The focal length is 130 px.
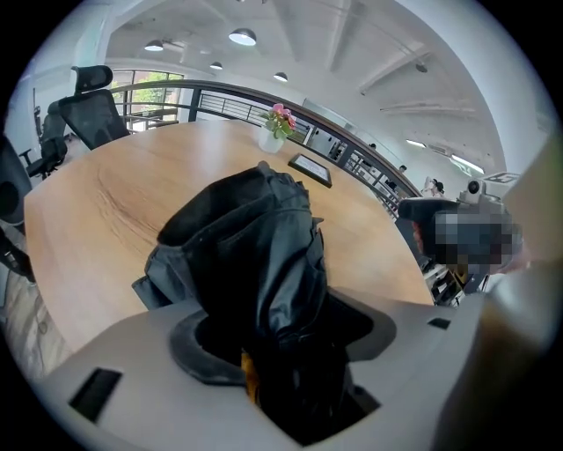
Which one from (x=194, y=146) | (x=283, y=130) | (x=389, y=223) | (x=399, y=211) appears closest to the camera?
(x=399, y=211)

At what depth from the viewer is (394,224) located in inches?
20.56

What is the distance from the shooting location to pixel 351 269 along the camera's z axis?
186 mm

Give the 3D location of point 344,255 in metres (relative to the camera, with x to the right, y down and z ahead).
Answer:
(0.104, 0.051, 0.203)

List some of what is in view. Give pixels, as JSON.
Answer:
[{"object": "railing", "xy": [220, 92]}, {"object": "umbrella", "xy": [255, 246]}]

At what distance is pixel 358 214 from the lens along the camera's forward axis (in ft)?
1.176

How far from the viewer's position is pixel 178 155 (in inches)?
8.14

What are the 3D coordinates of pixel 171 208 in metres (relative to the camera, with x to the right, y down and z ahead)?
(-0.133, -0.019, 0.132)

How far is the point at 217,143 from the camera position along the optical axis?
1.027 feet

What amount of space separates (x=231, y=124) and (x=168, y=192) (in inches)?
23.45

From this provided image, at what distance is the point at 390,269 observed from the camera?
0.775 feet

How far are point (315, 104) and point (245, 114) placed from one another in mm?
3188

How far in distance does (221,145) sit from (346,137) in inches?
32.50

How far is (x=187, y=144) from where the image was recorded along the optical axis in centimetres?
25.2

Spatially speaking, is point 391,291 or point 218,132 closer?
point 391,291

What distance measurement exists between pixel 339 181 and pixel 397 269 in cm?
41.4

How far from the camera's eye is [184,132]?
291mm

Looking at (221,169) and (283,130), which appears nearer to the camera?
(221,169)
